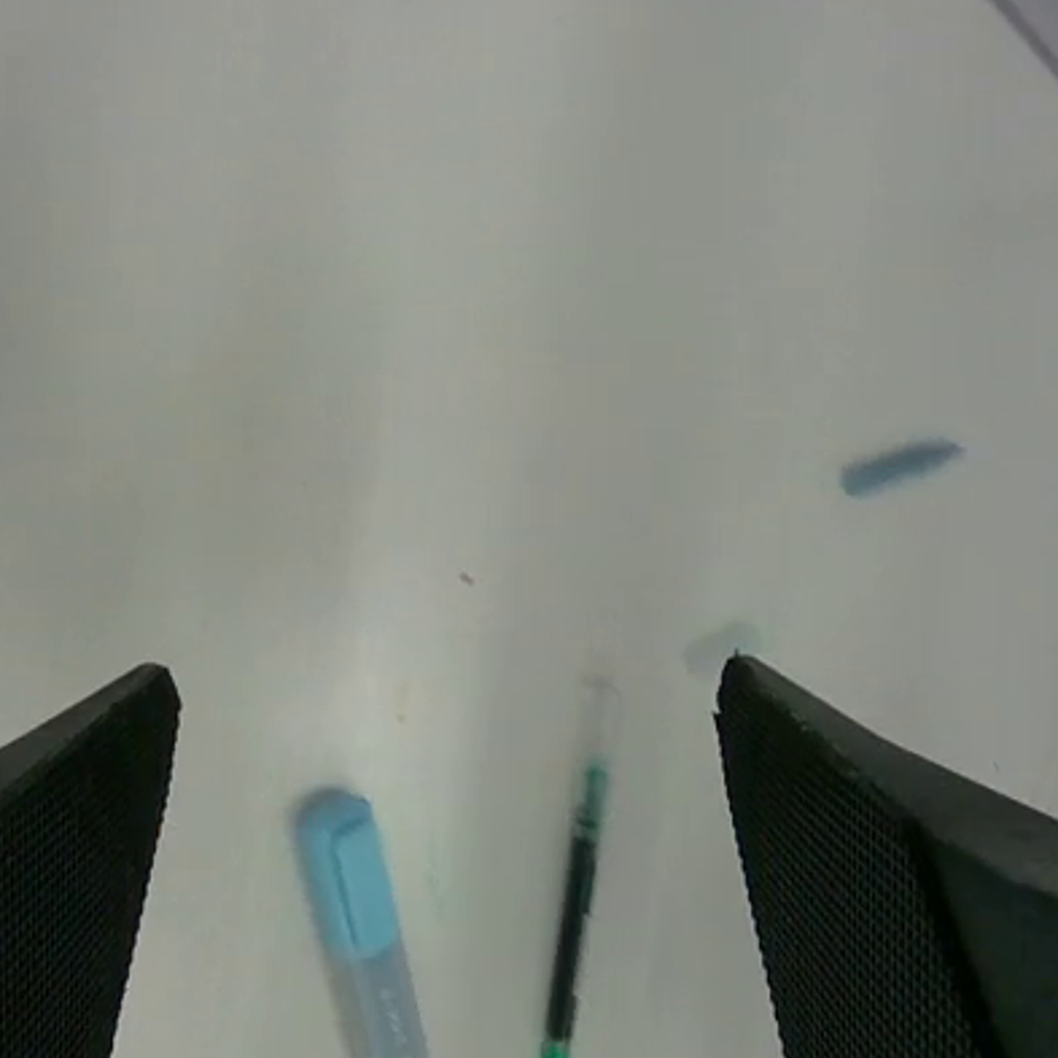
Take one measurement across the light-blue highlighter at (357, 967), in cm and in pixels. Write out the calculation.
Physical span ≈ 2.3 cm
Opposite edges: (331, 973), (405, 957)
Apparent span = √((405 - 331)² + (973 - 957)²) = 76 px
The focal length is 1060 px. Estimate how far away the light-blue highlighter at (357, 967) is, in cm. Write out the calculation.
Depth = focal length · physical span / apparent span = 1060 · 2.3 / 76 = 32.1 cm
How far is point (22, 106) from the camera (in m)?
0.253
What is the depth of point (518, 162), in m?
0.358
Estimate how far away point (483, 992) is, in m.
0.365
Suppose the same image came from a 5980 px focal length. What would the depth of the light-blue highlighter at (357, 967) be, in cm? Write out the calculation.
Depth = focal length · physical span / apparent span = 5980 · 2.3 / 76 = 181.0 cm
